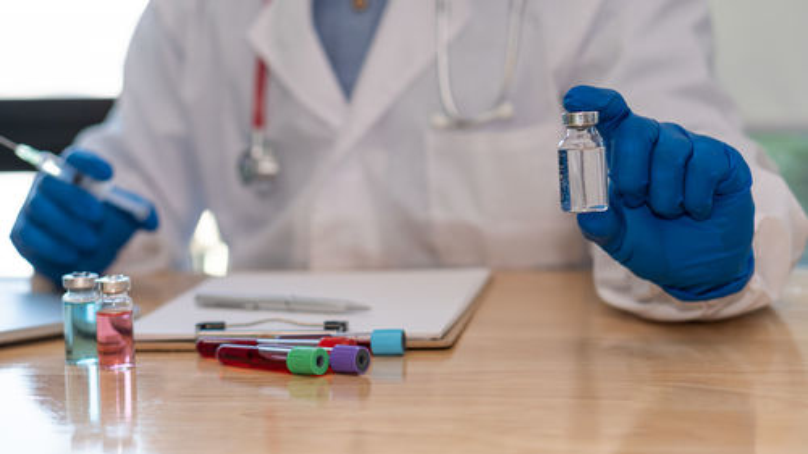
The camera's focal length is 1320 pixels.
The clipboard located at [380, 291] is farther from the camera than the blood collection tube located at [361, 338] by 17 centimeters.
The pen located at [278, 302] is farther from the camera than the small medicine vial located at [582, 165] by 17 centimeters.
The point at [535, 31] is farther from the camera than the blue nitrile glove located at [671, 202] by 42 centimeters.
